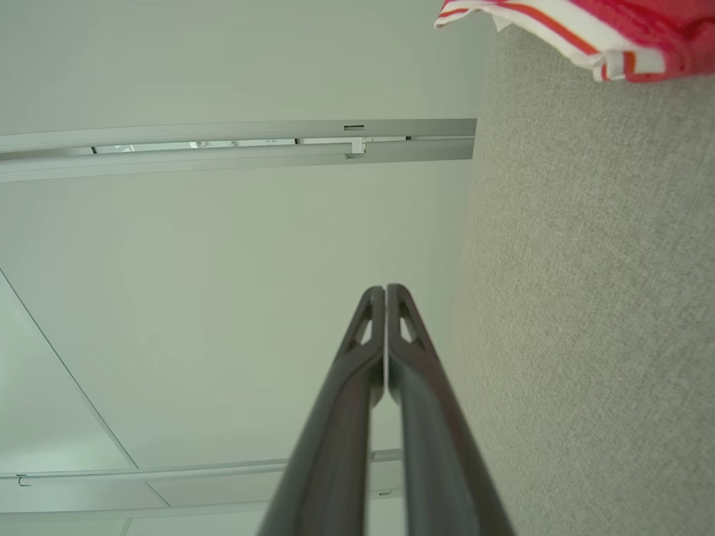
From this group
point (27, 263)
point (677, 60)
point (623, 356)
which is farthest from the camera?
point (27, 263)

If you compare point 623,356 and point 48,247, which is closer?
point 623,356

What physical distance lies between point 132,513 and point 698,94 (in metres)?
1.552

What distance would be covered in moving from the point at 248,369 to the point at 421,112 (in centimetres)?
69.2

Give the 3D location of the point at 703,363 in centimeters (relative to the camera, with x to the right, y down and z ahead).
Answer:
(12.8, 3.5, 12.5)

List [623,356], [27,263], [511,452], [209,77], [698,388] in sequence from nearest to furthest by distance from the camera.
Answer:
[698,388]
[623,356]
[511,452]
[209,77]
[27,263]

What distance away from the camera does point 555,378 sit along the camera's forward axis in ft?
0.717

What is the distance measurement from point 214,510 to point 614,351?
1.344 m

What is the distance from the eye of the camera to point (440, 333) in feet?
2.950

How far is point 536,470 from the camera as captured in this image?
0.246 m

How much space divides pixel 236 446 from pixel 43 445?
49.7cm

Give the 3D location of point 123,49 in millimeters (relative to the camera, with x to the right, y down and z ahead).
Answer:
(-363, -339, 563)

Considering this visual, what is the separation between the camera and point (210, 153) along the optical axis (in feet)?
2.125

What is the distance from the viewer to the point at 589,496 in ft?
0.626

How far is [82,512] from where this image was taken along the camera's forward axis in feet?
3.696

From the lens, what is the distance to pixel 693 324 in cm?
12.8

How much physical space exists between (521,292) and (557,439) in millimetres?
98

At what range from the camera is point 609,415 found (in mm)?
173

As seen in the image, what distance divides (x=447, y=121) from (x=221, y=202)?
443 mm

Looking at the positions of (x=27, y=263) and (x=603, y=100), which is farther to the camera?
(x=27, y=263)

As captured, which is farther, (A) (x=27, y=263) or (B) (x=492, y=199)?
(A) (x=27, y=263)

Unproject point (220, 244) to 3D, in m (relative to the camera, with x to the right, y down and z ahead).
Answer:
(-0.269, -0.045, 0.731)

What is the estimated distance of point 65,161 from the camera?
0.629 meters
